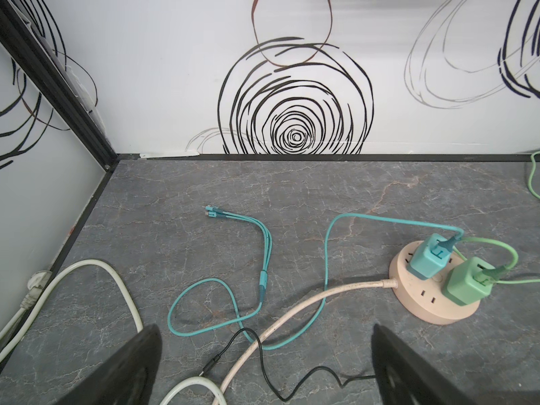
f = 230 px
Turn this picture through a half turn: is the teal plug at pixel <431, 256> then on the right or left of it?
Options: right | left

left

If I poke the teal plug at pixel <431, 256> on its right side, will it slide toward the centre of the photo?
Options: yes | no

yes

